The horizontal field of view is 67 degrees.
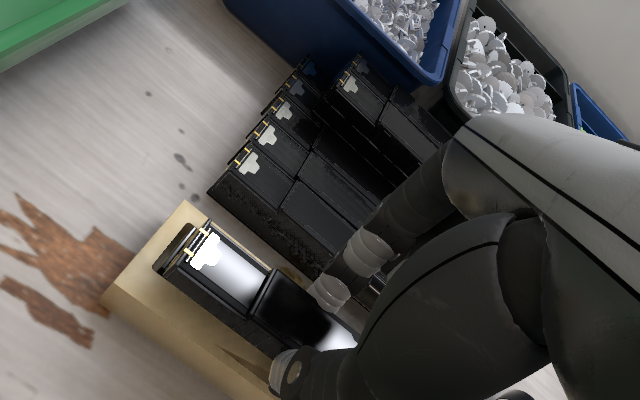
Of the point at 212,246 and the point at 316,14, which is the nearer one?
the point at 212,246

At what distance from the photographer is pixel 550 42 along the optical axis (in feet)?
2.437

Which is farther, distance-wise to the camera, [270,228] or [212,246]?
[270,228]

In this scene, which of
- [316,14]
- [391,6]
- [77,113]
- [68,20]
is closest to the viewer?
[68,20]

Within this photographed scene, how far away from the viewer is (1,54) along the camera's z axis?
0.165 metres

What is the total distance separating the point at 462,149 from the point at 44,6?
0.204m

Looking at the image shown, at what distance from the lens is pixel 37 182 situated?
0.609ft

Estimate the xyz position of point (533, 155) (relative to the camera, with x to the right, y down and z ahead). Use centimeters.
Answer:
(4.1, -0.9, 9.4)

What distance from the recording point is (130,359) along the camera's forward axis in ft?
0.577

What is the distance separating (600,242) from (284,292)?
119 millimetres

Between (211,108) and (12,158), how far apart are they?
0.330ft

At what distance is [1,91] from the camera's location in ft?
0.636

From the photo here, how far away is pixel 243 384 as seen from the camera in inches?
7.11

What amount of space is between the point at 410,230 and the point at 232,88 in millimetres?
161

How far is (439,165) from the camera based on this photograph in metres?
0.140

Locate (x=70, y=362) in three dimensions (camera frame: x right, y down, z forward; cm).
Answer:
(-8.4, 5.5, 16.4)

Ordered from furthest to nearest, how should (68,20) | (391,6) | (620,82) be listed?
1. (620,82)
2. (391,6)
3. (68,20)

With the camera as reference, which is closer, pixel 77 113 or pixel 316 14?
pixel 77 113

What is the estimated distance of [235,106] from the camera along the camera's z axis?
271mm

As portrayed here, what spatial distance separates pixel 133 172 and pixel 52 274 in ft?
0.186

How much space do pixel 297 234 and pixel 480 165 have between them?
0.424 feet

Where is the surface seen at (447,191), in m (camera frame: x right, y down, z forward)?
(0.031, -0.002, 0.119)

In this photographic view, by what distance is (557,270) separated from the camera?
0.230 feet
